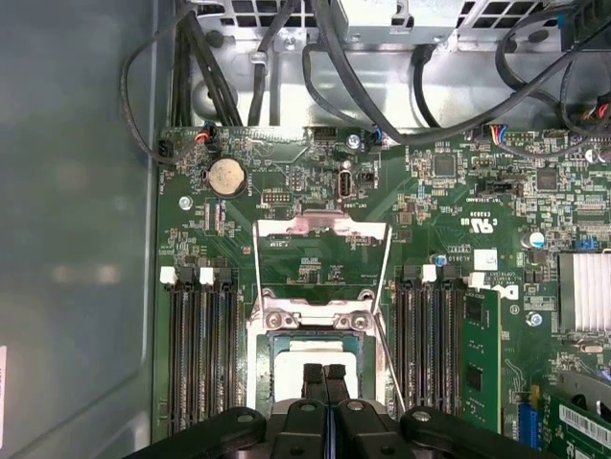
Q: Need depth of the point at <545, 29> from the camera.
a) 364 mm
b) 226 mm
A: b)
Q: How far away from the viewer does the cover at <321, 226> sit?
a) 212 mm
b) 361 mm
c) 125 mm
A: a)
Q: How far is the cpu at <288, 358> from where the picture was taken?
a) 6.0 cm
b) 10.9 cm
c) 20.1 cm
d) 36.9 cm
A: c)
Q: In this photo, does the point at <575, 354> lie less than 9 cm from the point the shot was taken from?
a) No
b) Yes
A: a)
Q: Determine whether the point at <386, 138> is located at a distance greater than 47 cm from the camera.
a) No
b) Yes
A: a)
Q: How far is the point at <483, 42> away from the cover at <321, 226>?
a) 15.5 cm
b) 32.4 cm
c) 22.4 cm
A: a)
